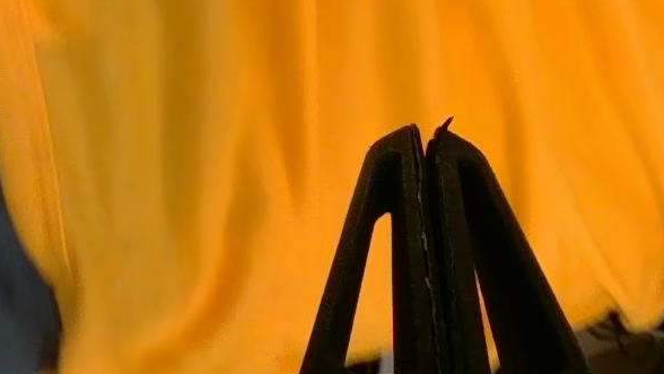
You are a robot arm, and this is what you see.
depth to the surface at 37,179 (inches) = 7.4
the surface at 132,274 farther than the surface at 116,67 by (inches) = 1.1
farther object (the surface at 637,254 | the surface at 208,61) = surface at 637,254
lens-to-surface at 662,349 distance (inches) = 59.1
the surface at 343,118 depth (from camera) (inches) = 8.7
